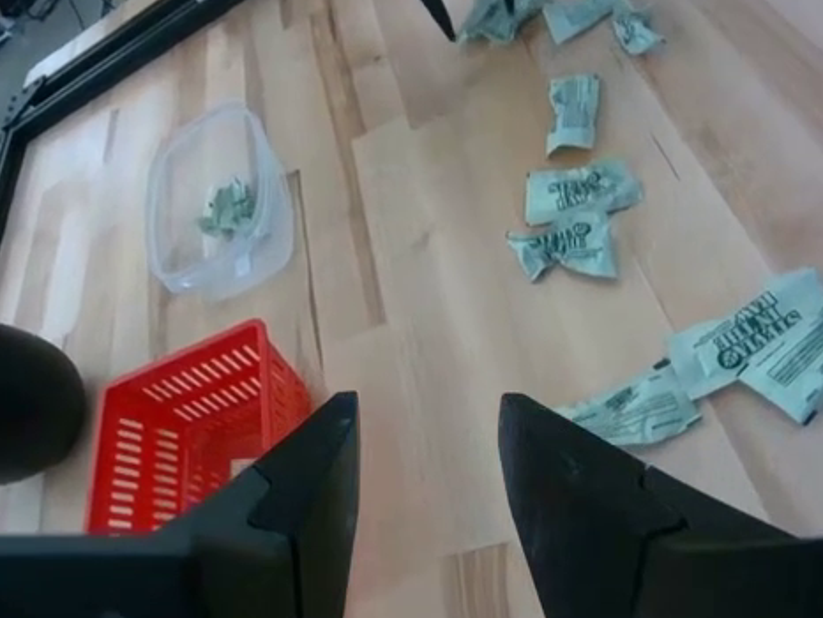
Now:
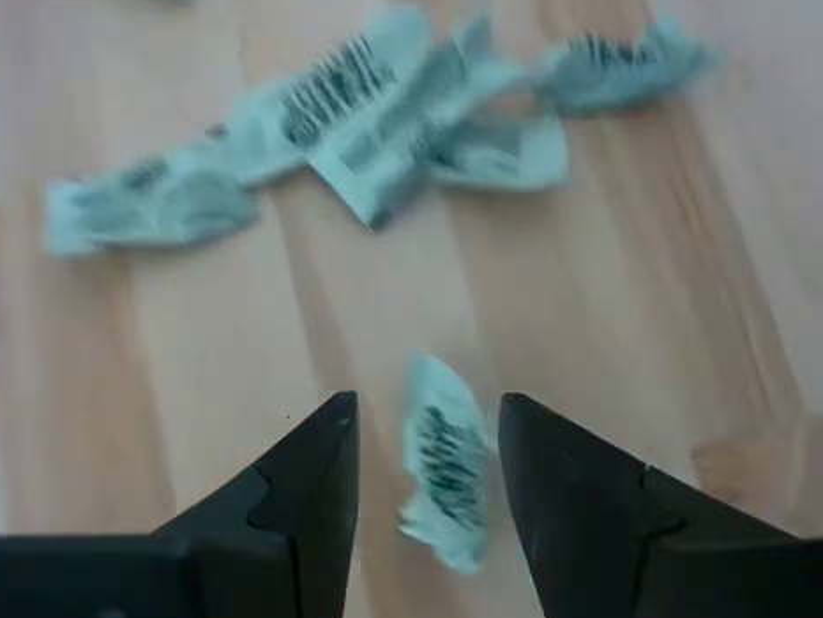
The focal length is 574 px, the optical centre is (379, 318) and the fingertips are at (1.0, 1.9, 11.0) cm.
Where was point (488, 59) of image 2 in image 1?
out of view
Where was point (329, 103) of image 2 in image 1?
[750, 339]
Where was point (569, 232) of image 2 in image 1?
out of view
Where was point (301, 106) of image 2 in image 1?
[728, 344]
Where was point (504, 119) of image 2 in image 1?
out of view
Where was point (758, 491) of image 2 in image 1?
out of view
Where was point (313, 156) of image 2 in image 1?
[744, 375]
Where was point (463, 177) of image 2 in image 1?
out of view
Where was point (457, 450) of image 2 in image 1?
out of view
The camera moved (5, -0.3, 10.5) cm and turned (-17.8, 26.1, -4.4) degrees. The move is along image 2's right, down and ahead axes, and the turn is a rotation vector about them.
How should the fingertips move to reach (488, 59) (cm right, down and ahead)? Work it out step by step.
Match in image 1: out of view, so can't triangulate
Depth ≈ 15.2 cm
Right of the camera = (x − centre x) × depth ÷ focal length = (488 − 379) × 15.2 ÷ 574 = 2.9 cm
Down from the camera = (y − centre y) × depth ÷ focal length = (59 − 318) × 15.2 ÷ 574 = -6.9 cm
From the fingertips = (right, down, depth) − fingertips = (2.9, -6.9, 15.2) − (1.0, 1.9, 11.0) = (1.9, -8.8, 4.2) cm
Between the fingers? no
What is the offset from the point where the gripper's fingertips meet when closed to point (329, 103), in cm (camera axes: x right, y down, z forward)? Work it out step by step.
Match in image 1: (750, 339)
Lens distortion: small
With the camera's turn undone = (750, 339) rotated by (17.8, -26.1, 4.4) degrees = (456, 181)
Parallax in x = 456 − 329 = 127 px
Pixels from centre = 456 − 379 = 77 px
Depth = (focal length × move right − pixels from centre × move ahead) ÷ parallax = (574 × 5 − 77 × 10.5) ÷ 127 = (2870 − 808.5) ÷ 127 = 2061.5 ÷ 127 = 16.2 cm
Right of the camera = (x − centre x) × depth ÷ focal length = (329 − 379) × 16.2 ÷ 574 = -1.4 cm
Down from the camera = (y − centre y) × depth ÷ focal length = (103 − 318) × 16.2 ÷ 574 = -6.1 cm
From the fingertips = (right, down, depth) − fingertips = (-1.4, -6.1, 16.2) − (1.0, 1.9, 11.0) = (-2.4, -8.0, 5.2) cm
Between the fingers? no
